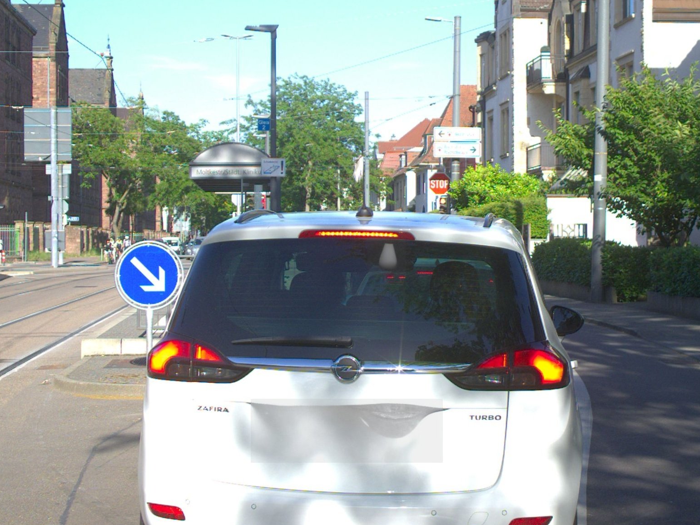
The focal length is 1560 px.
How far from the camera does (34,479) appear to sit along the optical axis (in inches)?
384

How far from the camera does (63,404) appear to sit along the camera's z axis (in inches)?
561

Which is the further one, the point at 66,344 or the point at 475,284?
the point at 66,344

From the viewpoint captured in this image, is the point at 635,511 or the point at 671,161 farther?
the point at 671,161

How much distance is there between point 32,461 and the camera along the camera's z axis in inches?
416

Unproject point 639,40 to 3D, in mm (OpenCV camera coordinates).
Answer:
(9702, -7385, 52183)

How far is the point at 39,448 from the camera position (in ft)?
36.6

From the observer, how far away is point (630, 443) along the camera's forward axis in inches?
474

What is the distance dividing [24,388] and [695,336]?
12396 millimetres

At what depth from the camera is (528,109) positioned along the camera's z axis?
67.1m

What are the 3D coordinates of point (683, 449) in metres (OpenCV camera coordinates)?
(2.53, 1.41, 11.79)

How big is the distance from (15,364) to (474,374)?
13.5 meters

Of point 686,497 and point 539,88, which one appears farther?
point 539,88

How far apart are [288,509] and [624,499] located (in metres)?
4.31

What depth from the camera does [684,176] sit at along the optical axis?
3457 cm

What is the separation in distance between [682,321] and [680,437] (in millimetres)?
15003

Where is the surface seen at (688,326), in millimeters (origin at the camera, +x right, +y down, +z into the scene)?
(5657, 1062, 26054)

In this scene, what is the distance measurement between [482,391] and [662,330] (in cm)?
1995

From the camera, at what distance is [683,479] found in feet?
33.6

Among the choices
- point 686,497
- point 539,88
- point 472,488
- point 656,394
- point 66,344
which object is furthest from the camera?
point 539,88

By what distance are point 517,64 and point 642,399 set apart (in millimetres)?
56025

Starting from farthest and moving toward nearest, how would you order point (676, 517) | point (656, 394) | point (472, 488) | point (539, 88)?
point (539, 88)
point (656, 394)
point (676, 517)
point (472, 488)

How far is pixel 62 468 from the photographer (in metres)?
10.2
